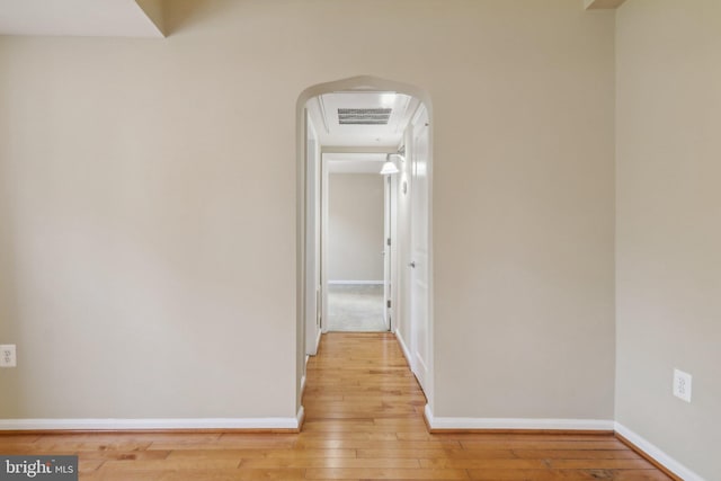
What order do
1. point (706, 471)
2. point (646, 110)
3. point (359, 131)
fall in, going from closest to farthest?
point (706, 471)
point (646, 110)
point (359, 131)

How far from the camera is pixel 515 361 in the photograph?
2.17 meters

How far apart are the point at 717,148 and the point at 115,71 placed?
310 centimetres

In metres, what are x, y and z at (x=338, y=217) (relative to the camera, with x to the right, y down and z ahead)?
(-0.53, -0.55, 8.84)

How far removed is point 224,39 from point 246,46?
0.13m

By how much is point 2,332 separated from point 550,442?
10.6 ft

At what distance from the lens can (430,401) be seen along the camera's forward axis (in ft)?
7.29

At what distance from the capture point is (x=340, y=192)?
8.81m

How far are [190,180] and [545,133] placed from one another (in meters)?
2.12

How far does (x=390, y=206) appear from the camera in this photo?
184 inches

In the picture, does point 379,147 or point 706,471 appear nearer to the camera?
point 706,471

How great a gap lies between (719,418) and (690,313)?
1.47ft

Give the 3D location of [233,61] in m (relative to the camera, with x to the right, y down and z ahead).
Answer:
(-0.75, -1.06, 2.15)

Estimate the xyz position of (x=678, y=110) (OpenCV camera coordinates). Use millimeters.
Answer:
(1534, -625, 1758)

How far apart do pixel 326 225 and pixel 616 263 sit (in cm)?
286

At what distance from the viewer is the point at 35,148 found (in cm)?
213

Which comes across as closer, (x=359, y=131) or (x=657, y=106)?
(x=657, y=106)

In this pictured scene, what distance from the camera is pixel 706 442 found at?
5.35 feet

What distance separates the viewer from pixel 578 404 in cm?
217

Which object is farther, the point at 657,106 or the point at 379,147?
the point at 379,147

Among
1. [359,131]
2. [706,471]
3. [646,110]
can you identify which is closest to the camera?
[706,471]

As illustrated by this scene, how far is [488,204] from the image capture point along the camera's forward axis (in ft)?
7.12

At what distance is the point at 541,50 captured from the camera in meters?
2.16
